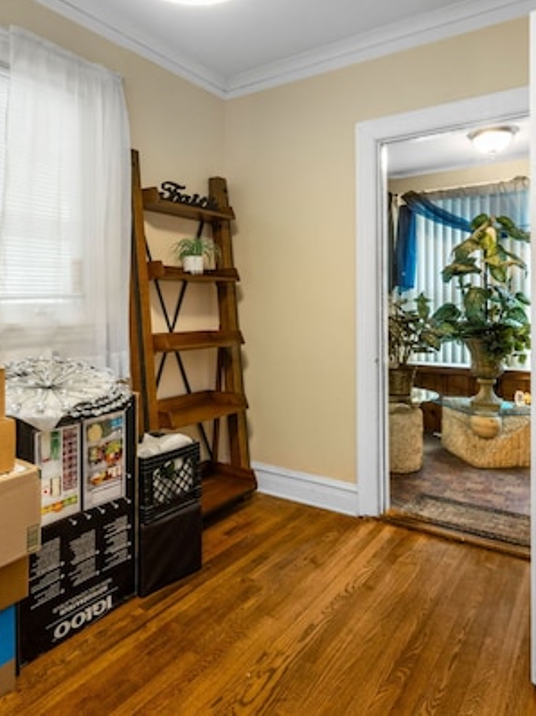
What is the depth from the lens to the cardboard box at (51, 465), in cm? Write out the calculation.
Opposite edges: (47, 430), (48, 525)
True size parallel to the image plane ≈ 33.4 cm
Size in pixels = √((48 - 47)² + (525 - 430)²) = 95 px
Focal length ≈ 520 px
Distance = focal length · true size / size in pixels = 520 · 33.4 / 95 = 182.8 cm
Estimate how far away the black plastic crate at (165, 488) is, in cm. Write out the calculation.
Opposite edges: (198, 443), (140, 522)
True size parallel to the image plane ≈ 41.6 cm
Size in pixels = √((198 - 140)² + (522 - 443)²) = 98 px
Distance = focal length · true size / size in pixels = 520 · 41.6 / 98 = 220.7 cm
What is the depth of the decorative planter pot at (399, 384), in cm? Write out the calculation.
Opposite edges: (401, 364), (399, 403)
True size parallel to the image plane ≈ 31.5 cm
Size in pixels = √((401 - 399)² + (403 - 364)²) = 39 px
Distance = focal length · true size / size in pixels = 520 · 31.5 / 39 = 420.0 cm
